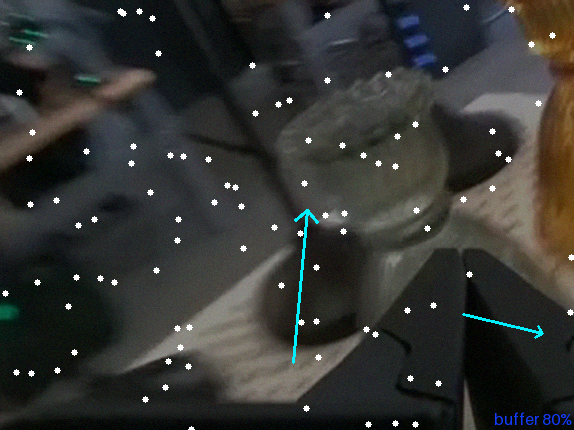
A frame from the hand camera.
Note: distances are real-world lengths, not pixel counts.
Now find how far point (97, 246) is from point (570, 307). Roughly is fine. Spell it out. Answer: three hundred forty-three centimetres
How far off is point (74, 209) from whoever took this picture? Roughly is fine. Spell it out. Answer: two hundred seventy-four centimetres
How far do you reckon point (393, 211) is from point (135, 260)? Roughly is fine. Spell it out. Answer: three hundred twenty-one centimetres
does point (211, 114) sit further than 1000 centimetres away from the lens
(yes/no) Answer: no
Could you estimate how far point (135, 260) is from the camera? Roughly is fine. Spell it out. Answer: three hundred twenty-six centimetres
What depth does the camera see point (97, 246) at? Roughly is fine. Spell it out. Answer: three hundred forty-five centimetres
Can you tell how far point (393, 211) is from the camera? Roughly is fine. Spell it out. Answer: fourteen centimetres
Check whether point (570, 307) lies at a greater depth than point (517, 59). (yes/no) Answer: no
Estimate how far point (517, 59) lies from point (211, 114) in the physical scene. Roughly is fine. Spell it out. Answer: two hundred forty-five centimetres
